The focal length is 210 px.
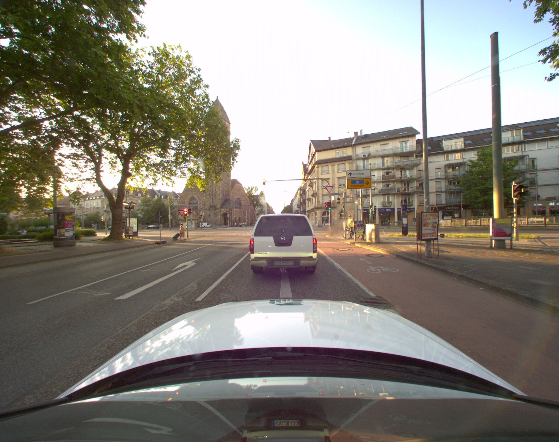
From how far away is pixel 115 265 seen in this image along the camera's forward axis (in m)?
8.29

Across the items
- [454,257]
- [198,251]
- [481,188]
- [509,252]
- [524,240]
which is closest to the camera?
[454,257]

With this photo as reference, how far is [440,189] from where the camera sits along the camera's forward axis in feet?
148

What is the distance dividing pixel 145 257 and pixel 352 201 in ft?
146

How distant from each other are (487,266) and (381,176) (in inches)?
1755

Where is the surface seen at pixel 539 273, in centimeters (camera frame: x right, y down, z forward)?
(593, 124, 484)

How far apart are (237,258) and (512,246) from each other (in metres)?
12.1

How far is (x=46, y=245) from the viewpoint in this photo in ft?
54.5

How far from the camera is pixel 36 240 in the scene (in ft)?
59.8

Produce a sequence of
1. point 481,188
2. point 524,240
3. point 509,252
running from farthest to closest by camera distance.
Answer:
point 481,188
point 524,240
point 509,252

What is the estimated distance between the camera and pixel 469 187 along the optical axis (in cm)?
3920

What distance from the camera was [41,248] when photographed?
14716 mm

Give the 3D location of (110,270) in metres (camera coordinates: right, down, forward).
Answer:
(-6.08, 1.77, 7.35)

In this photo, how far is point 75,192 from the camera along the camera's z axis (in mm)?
22871

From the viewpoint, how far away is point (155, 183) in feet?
86.1

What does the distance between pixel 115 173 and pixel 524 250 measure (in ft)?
118

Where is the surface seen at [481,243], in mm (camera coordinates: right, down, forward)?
(9863, 1151, 10435)

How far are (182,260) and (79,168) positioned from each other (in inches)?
911

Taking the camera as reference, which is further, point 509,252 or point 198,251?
point 198,251

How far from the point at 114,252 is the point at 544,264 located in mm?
18812

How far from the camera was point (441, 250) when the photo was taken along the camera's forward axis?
843 centimetres

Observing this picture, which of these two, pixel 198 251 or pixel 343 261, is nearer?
pixel 343 261

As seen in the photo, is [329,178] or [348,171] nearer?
[348,171]
